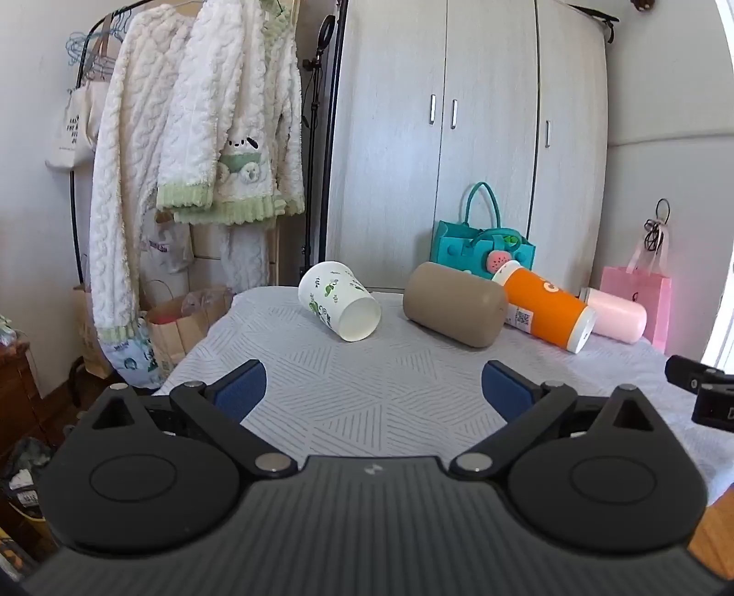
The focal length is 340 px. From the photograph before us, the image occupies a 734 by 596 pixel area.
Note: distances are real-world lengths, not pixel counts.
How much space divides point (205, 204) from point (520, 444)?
2.161 ft

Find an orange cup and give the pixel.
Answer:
[543,308]

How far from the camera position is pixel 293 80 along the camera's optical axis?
871mm

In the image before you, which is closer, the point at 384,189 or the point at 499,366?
the point at 499,366

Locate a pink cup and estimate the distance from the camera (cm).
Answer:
(615,314), 39.3 cm

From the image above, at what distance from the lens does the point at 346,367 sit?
307 mm

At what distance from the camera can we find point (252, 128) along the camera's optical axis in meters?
0.68

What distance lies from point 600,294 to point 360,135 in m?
0.83

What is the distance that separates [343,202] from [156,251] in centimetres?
74.1

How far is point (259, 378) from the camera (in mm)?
131

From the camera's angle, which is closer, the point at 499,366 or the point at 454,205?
the point at 499,366

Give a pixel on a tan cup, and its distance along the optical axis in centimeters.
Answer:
[453, 304], 36.0 centimeters

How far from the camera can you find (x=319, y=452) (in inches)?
7.93

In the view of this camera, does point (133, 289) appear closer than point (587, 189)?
Yes

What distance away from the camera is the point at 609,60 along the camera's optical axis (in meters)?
0.93

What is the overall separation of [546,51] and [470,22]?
1.011ft

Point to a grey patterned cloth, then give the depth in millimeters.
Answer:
[367,394], 272 millimeters

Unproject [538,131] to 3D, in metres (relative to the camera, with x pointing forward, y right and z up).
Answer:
(1.016, 0.586, 0.530)

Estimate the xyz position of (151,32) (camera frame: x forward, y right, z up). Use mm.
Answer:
(566, -571, 651)

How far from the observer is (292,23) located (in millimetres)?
953

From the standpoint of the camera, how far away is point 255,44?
0.62 meters
